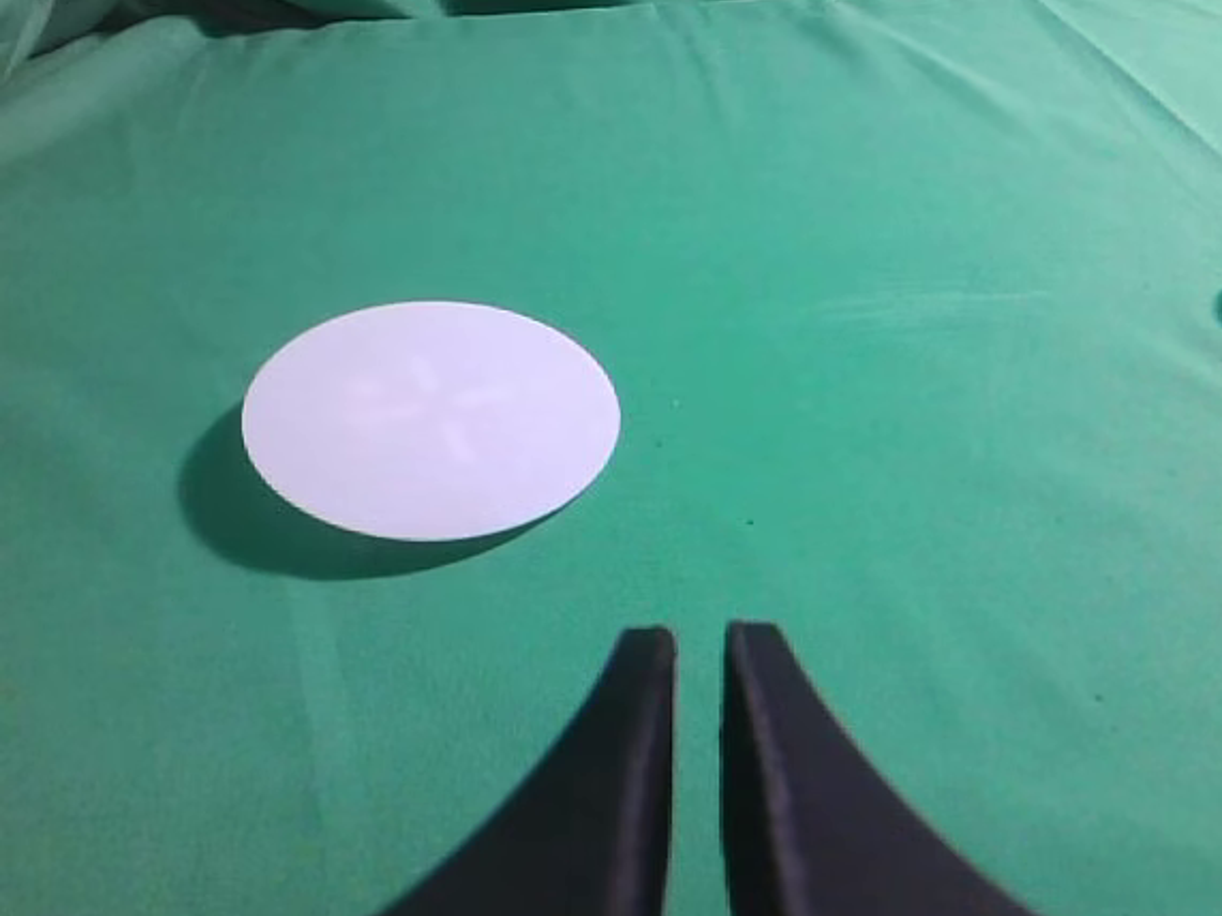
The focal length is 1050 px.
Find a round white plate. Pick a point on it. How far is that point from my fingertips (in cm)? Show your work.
Where the fingertips would meet: pixel (705, 704), depth: about 12.0 cm
Round white plate: pixel (424, 420), depth: about 33.8 cm
Forward = object depth - fingertip depth = 33.8 - 12.0 = 21.8 cm
Right of the fingertips: about -8.6 cm
Down from the fingertips: about -3.4 cm
Total distance = sqrt(forward^2 + right^2 + down^2) = sqrt(21.8^2 + (-8.6)^2 + (-3.4)^2) = 23.7 cm
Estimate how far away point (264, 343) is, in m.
0.38
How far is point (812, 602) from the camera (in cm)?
28.9
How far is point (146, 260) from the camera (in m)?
0.42
